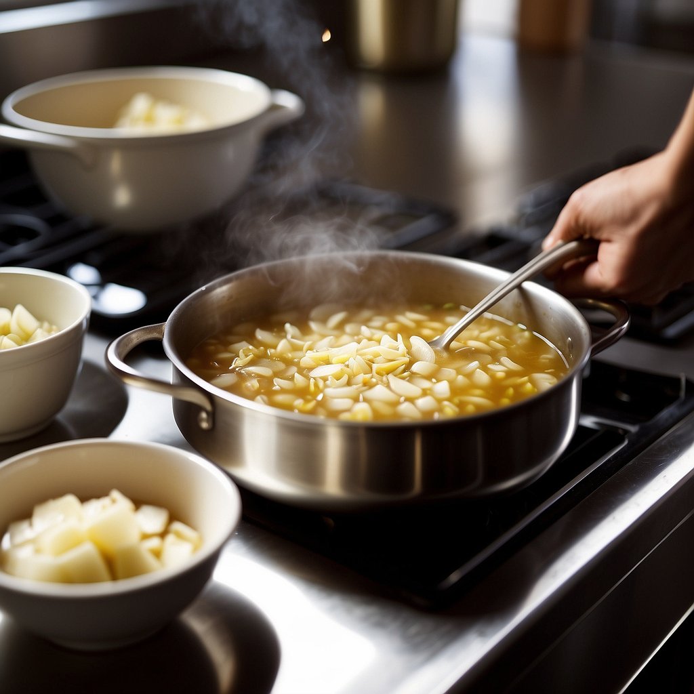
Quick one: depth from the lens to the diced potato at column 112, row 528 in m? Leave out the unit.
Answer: 0.786
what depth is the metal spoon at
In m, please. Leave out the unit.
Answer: 0.999
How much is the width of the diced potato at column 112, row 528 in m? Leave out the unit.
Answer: 0.027
